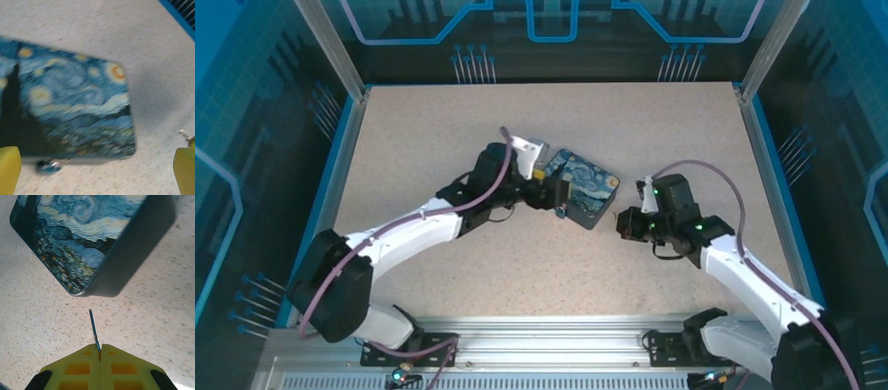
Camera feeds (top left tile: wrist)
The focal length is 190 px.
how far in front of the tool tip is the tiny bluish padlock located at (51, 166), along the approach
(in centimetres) 8.0 centimetres
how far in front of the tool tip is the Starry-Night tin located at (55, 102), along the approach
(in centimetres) 10.4 centimetres
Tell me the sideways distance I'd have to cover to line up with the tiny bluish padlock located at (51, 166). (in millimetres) 50 millimetres left
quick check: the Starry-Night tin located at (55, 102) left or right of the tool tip left
